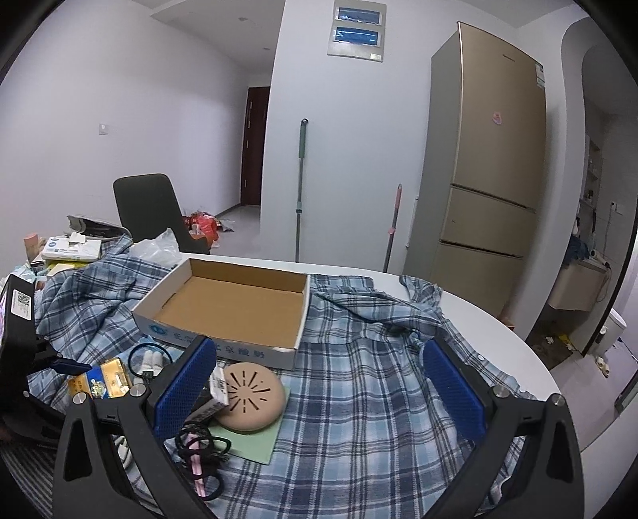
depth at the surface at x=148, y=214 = 88.7 cm
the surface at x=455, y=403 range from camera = 7.3 cm
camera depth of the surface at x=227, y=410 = 19.4 cm
